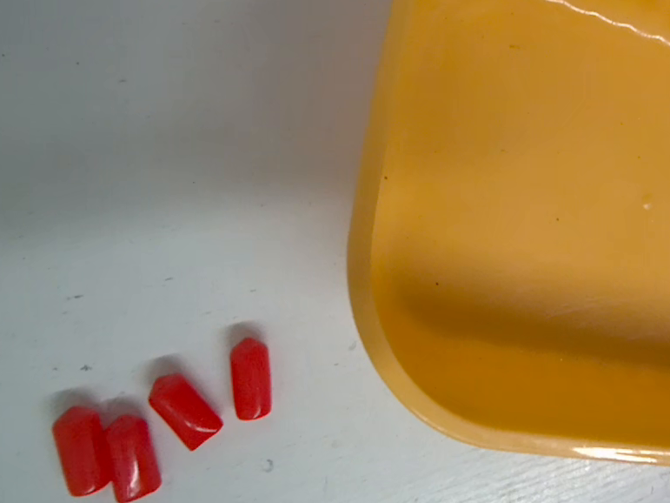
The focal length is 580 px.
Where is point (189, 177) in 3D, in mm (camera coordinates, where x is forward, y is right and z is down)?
(215, -44, -23)

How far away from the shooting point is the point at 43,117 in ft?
0.70

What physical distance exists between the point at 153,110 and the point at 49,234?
0.05m

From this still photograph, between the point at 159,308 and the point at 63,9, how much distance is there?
91 millimetres

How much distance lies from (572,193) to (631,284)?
1.76 inches

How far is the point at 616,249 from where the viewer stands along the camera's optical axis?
0.22m

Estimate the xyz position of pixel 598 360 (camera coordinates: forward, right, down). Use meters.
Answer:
(0.221, 0.106, 0.042)

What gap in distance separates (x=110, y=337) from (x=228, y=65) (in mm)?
89

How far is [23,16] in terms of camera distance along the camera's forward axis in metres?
0.21

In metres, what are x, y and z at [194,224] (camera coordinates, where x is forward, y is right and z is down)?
(0.216, -0.042, -0.009)

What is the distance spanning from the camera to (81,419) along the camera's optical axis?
20.8 cm

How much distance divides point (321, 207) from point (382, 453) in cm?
8.6

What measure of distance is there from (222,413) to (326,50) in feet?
0.40

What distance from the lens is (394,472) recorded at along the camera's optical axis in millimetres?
222

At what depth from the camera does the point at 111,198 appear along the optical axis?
214 millimetres

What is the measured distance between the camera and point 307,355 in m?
0.22

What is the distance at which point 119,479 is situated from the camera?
20.9 cm

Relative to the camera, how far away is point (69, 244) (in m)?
0.21
